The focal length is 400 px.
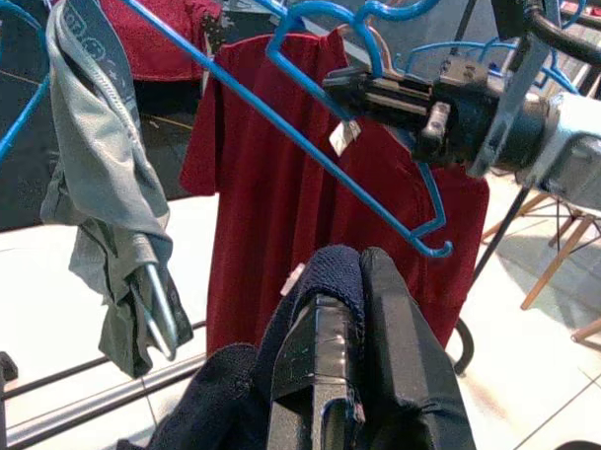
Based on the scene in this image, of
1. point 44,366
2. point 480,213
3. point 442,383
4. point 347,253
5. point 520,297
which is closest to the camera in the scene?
point 442,383

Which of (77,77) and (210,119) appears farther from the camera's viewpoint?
(210,119)

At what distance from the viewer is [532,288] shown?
3.954 ft

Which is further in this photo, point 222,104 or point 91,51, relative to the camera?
point 222,104

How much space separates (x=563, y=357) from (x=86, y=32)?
124.6 centimetres

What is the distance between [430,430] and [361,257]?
0.130 ft

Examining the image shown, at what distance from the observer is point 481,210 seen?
14.91 inches

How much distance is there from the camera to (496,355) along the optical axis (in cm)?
102.6

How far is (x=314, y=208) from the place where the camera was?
448mm

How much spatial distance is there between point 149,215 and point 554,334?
1.204 metres

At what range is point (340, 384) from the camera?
0.189 ft

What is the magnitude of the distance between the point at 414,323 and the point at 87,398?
91.1 centimetres

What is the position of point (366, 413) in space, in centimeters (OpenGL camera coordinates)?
(1.0, -2.9, -6.1)

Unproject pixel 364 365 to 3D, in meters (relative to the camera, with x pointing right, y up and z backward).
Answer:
(0.010, -0.023, -0.065)

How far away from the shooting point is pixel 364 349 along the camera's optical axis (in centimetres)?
6.6

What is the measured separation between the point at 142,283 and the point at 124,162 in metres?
0.077

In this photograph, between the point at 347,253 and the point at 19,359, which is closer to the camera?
the point at 347,253

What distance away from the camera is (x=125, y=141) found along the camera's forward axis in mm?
255

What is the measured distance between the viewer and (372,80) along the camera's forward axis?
24.4cm

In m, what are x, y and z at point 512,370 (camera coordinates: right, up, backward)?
(0.539, -0.369, -1.004)

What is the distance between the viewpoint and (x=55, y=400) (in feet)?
2.570

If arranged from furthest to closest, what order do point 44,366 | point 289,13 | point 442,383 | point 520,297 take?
point 520,297 → point 44,366 → point 289,13 → point 442,383

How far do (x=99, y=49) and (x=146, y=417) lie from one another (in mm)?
747
